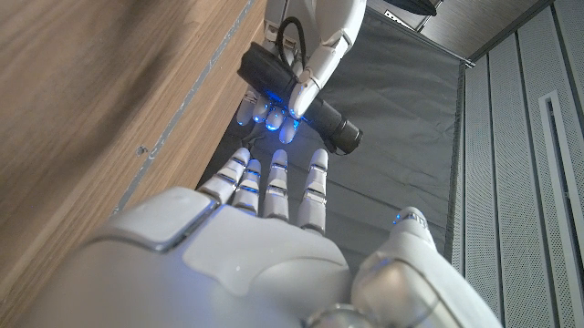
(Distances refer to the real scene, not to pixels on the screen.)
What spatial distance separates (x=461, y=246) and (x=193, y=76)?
1.759 m

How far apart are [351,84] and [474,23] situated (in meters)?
1.803

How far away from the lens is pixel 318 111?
0.205m

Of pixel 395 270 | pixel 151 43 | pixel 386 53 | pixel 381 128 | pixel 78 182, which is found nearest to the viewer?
pixel 395 270

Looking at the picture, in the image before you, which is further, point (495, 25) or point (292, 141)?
point (495, 25)

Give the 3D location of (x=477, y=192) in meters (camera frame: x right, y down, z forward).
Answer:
(1.276, 0.140, 1.422)

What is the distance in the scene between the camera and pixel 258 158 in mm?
609

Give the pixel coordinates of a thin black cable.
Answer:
(287, 35)

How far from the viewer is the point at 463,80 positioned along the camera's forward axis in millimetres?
978

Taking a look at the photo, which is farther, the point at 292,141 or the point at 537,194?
the point at 537,194

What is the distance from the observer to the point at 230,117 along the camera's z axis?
60.3 centimetres

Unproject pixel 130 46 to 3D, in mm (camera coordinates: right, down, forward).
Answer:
(-156, -110, 193)

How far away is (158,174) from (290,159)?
14.70 inches

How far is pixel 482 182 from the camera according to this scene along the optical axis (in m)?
1.422

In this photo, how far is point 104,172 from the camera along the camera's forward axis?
0.719ft

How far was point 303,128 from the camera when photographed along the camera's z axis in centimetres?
67.8

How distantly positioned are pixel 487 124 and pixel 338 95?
60.31 inches

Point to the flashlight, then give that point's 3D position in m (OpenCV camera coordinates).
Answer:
[315,112], at (0.020, -0.055, 0.205)

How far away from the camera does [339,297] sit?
0.195ft
